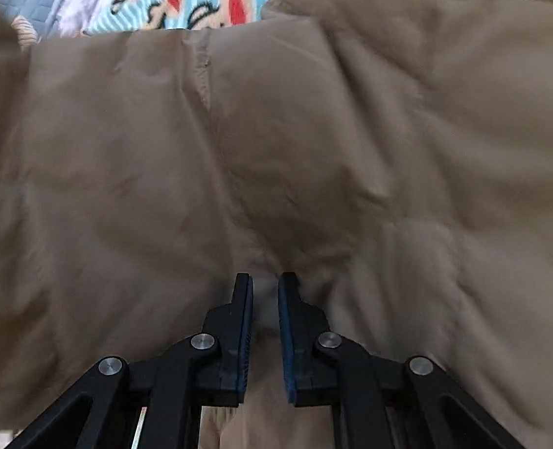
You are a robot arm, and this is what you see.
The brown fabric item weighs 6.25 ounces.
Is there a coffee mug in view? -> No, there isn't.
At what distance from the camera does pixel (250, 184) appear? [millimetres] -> 125 mm
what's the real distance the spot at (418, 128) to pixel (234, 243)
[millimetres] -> 88 mm
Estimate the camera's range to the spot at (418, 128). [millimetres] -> 84 mm
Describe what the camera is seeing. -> Smooth, slightly shiny fabric with folds and seams fills most of the view. The two fingers of a gripper reach in from the bottom, and a bit of patterned material shows along the top edge.
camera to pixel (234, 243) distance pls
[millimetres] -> 132 mm
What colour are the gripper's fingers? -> Black.
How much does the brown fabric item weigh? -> The brown fabric item weighs 6.25 ounces.
